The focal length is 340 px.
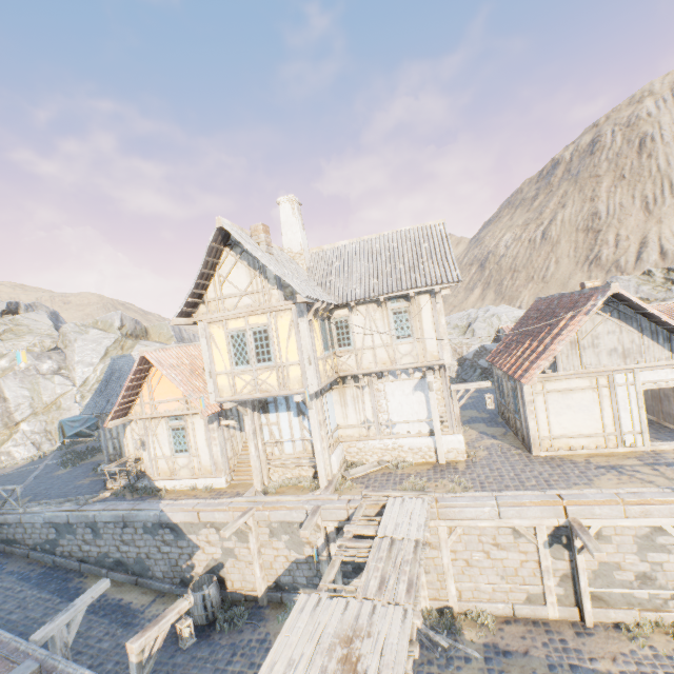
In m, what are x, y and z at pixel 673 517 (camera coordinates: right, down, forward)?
(8.89, 4.77, 8.91)

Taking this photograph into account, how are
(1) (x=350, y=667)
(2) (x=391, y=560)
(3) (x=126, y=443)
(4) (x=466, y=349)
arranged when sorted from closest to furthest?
(1) (x=350, y=667) → (2) (x=391, y=560) → (3) (x=126, y=443) → (4) (x=466, y=349)

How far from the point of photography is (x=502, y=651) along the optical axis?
9047mm

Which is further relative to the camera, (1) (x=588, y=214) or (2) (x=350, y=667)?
(1) (x=588, y=214)

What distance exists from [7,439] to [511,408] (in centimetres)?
4473

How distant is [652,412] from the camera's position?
1466 cm

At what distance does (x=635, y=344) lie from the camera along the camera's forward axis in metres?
11.9

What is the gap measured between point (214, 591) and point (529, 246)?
239 ft

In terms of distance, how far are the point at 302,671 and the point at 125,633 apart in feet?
31.7

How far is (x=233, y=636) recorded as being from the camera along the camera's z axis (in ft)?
35.4

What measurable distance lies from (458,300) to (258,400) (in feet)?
220

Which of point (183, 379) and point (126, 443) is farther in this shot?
point (126, 443)

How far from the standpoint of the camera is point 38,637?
7.50 meters

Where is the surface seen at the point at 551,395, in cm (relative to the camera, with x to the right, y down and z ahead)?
(812, 221, 1277)

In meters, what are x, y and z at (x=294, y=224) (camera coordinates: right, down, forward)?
(-1.97, -5.17, 15.53)

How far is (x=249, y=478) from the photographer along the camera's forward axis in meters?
14.7

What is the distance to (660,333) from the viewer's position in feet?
38.4

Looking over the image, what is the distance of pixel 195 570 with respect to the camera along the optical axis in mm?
12820

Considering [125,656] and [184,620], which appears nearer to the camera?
[184,620]

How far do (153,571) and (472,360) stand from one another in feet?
85.0

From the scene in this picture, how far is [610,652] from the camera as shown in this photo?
8.61m

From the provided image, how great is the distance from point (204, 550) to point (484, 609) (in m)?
9.76

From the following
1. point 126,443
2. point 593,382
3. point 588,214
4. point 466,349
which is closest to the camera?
point 593,382
